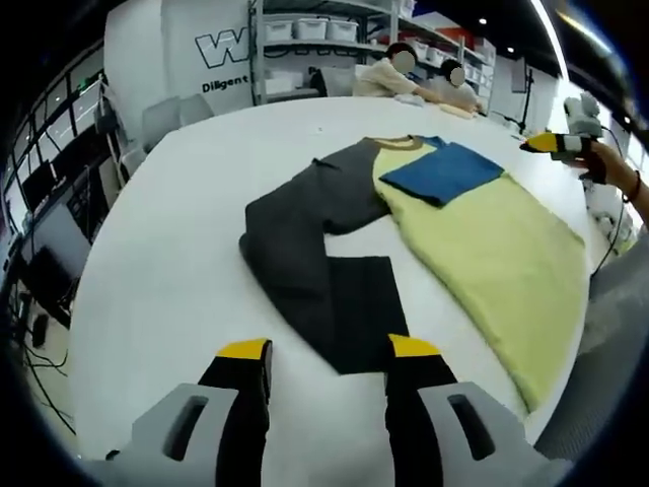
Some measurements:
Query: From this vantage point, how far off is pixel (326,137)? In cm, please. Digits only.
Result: 39.4
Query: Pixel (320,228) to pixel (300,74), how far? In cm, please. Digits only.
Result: 244.8
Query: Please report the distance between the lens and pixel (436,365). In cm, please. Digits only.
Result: 7.2
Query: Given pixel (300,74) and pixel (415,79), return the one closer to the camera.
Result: pixel (300,74)
